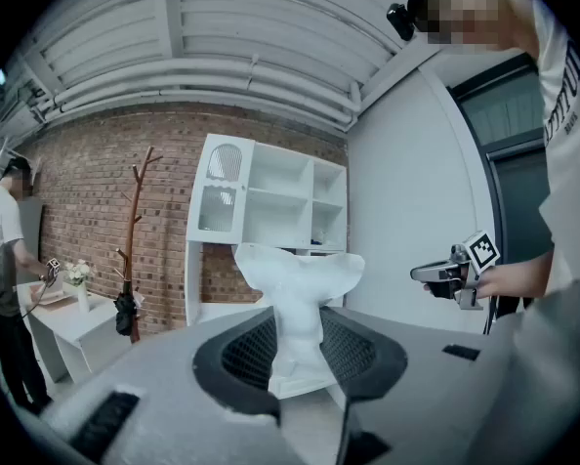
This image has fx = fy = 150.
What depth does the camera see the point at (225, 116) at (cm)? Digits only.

111.1

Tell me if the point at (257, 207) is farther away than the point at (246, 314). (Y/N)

Y

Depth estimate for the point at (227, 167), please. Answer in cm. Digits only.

78.0

